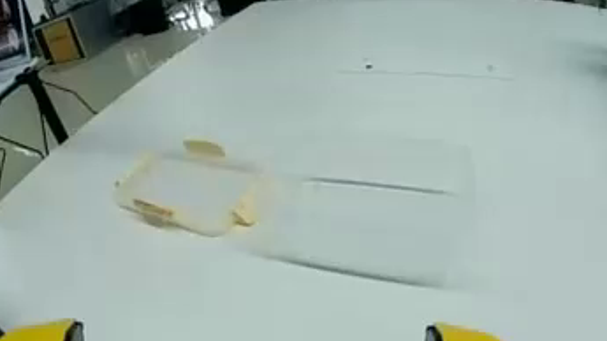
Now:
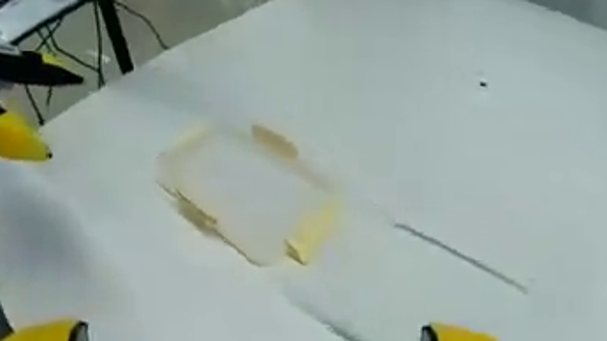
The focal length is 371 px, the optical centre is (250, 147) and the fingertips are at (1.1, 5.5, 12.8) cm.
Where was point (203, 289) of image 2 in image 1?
[173, 264]
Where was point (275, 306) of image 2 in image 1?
[234, 260]
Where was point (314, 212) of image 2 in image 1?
[251, 189]
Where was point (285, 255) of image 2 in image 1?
[234, 223]
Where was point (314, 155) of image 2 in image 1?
[239, 151]
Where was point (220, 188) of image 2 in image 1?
[170, 193]
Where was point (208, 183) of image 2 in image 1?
[159, 192]
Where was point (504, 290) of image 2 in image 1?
[431, 201]
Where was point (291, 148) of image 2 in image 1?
[218, 149]
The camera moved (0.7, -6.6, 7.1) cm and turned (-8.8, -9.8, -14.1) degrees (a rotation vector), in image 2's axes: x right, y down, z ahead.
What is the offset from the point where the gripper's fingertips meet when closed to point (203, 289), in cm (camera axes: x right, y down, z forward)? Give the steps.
In image 1: (173, 264)
Lens distortion: small
With the camera's turn undone = (173, 264) rotated by (8.8, 9.8, 14.1) degrees = (221, 189)
Shift in y = 189 - 289 = -100 px
Pixels from centre = 189 - 147 = 42 px
Depth = (focal length * move down - pixels from centre * move ahead) / shift = (371 * (-6.6) - 42 * 7.1) / (-100) = (-2448.6 - 298.2) / (-100) = -2746.8 / (-100) = 27.5 cm
Right of the camera: about -3.7 cm
Down from the camera: about 11.2 cm
Offset = (right, down, depth) - fingertips = (-3.7, 11.2, 27.5) - (1.1, 5.5, 12.8) = (-4.8, 5.7, 14.7) cm
Is that point where the fingertips would close? no
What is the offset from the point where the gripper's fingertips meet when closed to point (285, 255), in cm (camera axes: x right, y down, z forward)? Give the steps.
In image 1: (234, 223)
Lens distortion: small
With the camera's turn undone = (234, 223) rotated by (8.8, 9.8, 14.1) degrees = (286, 167)
Shift in y = 167 - 255 = -88 px
Pixels from centre = 167 - 147 = 20 px
Depth = (focal length * move down - pixels from centre * move ahead) / shift = (371 * (-6.6) - 20 * 7.1) / (-88) = (-2448.6 - 142) / (-88) = -2590.6 / (-88) = 29.4 cm
Right of the camera: about 2.9 cm
Down from the camera: about 8.9 cm
Offset = (right, down, depth) - fingertips = (2.9, 8.9, 29.4) - (1.1, 5.5, 12.8) = (1.8, 3.4, 16.6) cm
Is that point where the fingertips would close? no
